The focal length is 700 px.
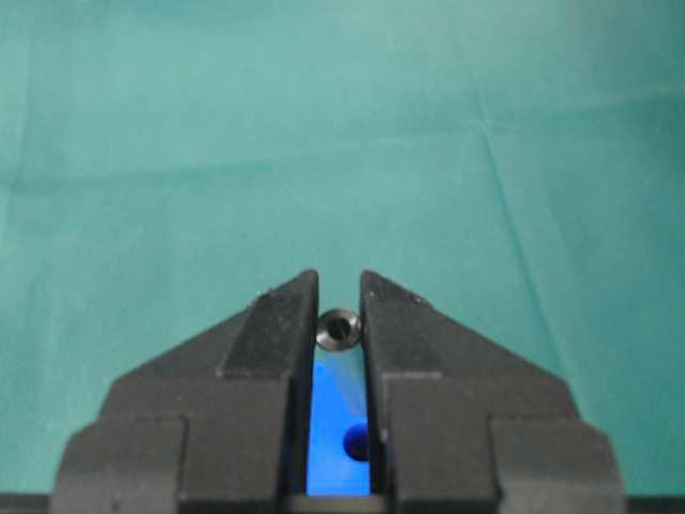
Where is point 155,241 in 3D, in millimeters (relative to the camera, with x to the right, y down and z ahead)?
(-86, -12, 329)

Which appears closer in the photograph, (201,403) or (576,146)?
(201,403)

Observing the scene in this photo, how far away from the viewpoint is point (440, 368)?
9.9 cm

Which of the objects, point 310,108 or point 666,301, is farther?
point 310,108

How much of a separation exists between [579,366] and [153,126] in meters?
0.24

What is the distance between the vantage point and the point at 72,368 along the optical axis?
29.7 centimetres

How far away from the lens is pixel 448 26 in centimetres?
39.3

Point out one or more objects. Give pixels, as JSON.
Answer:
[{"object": "shaft", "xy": [338, 330]}]

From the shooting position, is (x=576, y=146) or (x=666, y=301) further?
(x=576, y=146)

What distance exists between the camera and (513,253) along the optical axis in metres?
0.32

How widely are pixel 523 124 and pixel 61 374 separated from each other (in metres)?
0.25

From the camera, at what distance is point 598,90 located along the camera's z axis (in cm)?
36.4

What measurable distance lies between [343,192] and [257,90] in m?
0.08

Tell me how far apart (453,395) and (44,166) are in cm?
31.8

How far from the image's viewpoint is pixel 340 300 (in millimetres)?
309

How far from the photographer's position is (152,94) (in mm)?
377

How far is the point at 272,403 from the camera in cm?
9.1

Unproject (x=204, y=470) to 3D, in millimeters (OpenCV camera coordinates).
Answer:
(-15, 23, 78)
